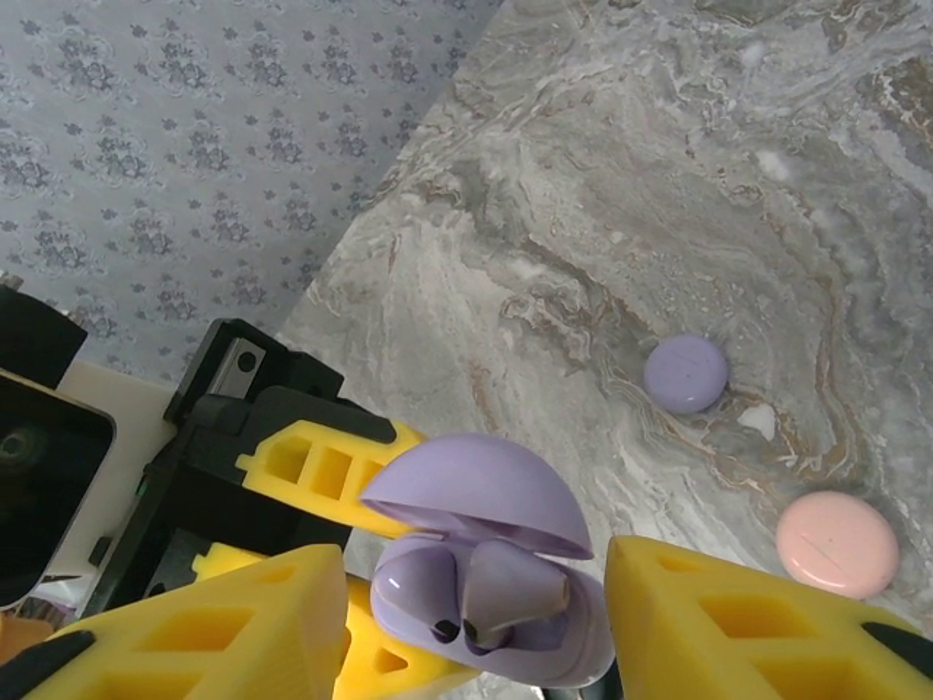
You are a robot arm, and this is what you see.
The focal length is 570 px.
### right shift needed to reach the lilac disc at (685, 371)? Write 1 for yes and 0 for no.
1

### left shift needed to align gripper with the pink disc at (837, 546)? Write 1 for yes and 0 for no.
0

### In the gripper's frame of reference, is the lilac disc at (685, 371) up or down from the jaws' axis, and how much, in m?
Down: 0.088 m

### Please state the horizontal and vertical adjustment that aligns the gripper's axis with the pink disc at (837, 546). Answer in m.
Right: 0.169 m, then down: 0.124 m

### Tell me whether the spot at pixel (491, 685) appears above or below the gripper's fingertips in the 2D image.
Below

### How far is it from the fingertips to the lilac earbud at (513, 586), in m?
Approximately 0.007 m

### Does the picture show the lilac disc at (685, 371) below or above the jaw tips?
Above

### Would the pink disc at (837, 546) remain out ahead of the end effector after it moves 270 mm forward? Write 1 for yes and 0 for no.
0

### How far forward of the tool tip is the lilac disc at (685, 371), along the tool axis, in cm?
Approximately 23.2 cm

